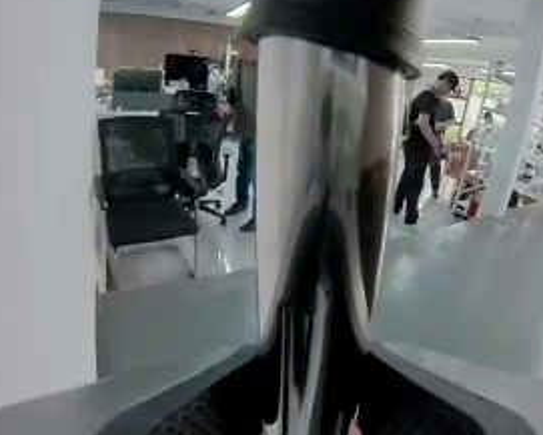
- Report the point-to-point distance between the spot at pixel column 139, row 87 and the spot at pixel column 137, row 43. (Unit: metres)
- 2.48 meters.
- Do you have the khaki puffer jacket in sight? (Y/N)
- N.
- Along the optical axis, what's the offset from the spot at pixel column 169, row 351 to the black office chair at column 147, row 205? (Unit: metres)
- 0.80 meters.
